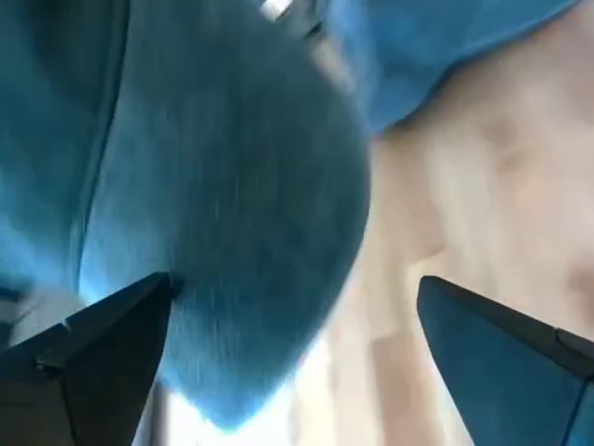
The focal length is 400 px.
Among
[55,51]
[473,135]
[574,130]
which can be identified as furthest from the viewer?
[473,135]

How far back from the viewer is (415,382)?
0.292m

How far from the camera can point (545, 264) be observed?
0.260 m

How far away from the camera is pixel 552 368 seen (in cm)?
6.6

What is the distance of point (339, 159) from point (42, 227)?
0.092 meters

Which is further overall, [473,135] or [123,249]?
[473,135]

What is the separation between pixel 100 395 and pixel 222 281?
52mm

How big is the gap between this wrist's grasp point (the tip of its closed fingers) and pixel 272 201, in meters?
0.028

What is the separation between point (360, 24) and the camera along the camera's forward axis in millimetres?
305

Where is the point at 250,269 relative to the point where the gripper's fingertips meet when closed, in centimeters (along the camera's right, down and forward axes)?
(-1.5, -0.7, 0.5)

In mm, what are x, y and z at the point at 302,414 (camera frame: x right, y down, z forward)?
(4, 168, 351)

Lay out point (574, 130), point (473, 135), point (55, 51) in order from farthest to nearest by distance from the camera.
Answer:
point (473, 135), point (574, 130), point (55, 51)

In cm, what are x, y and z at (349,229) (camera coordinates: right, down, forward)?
(1.5, 0.2, 11.5)

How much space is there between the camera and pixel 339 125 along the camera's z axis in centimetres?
11.2

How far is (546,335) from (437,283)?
29mm

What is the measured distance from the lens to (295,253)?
0.115 m

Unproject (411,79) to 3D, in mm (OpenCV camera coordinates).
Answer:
(90, -113, 324)

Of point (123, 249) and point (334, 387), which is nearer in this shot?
point (123, 249)

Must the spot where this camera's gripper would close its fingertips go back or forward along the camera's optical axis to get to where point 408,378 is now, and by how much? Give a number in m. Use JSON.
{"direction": "forward", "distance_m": 0.186}

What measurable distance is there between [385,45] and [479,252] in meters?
0.169

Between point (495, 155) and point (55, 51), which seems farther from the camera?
point (495, 155)

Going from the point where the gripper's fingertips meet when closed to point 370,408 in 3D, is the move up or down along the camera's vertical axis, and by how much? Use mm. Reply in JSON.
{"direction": "down", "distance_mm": 121}

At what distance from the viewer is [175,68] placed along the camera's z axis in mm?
105

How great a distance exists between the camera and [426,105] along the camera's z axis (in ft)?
1.210

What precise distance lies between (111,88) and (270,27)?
0.046 metres

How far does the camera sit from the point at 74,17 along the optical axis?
0.334 ft

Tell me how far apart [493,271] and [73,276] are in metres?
0.258
